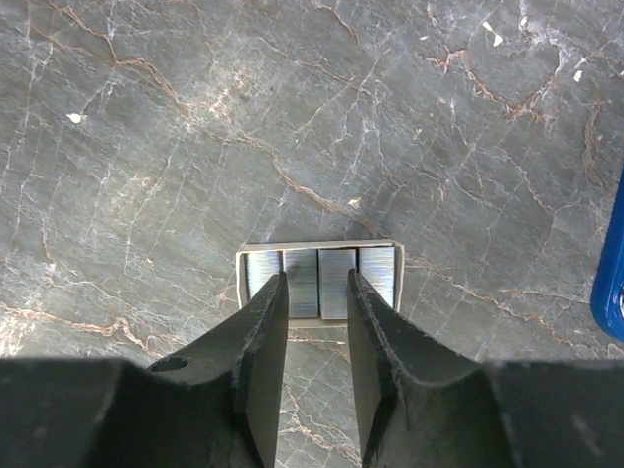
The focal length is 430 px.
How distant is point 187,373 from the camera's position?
6.9 centimetres

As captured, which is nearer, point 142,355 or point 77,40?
point 77,40

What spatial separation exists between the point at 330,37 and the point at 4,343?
17.5 centimetres

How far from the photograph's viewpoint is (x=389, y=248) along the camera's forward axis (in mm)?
155

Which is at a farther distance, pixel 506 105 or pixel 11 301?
pixel 11 301

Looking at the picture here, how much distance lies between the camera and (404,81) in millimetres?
150

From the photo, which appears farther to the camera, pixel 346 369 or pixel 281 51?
pixel 346 369

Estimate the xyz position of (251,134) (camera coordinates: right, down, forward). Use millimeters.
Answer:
(-22, -36, 155)

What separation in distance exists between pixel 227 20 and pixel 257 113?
33 millimetres

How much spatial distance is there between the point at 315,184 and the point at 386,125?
0.108 feet

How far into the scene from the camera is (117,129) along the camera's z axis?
0.156m

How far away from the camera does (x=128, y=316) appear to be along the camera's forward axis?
0.171 m

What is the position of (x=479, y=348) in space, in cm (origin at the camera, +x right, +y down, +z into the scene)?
(6.7, 4.6, 16.9)

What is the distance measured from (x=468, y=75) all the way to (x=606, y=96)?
50 millimetres

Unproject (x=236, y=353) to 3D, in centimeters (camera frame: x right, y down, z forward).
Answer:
(-1.4, 2.2, 8.0)

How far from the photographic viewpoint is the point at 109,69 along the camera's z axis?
152 millimetres

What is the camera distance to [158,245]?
0.541ft

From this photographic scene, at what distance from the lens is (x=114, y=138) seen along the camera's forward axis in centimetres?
15.7

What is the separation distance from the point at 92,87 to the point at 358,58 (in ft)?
0.311

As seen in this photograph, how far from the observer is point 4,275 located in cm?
16.9

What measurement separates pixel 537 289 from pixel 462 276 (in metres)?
0.030
